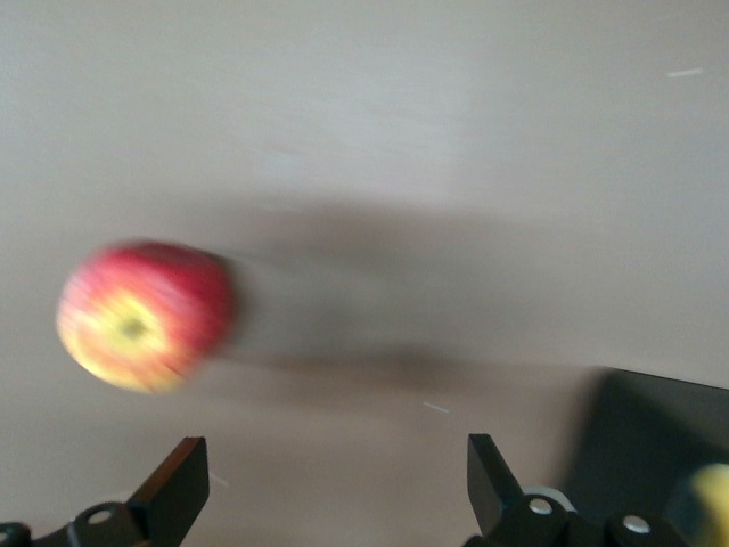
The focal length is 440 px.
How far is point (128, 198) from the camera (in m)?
0.240
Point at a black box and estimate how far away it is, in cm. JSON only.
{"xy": [655, 439], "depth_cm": 20.4}
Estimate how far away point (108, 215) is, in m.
0.242
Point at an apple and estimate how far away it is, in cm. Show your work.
Position in the image: (141, 316)
Edges: (131, 388), (160, 243)
Size in pixels = √((160 - 131)² + (388 - 243)²) = 148 px
True size ≈ 6.8 cm
Distance = focal length × true size / size in pixels = 440 × 6.8 / 148 = 20.2 cm
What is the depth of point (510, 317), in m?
0.257
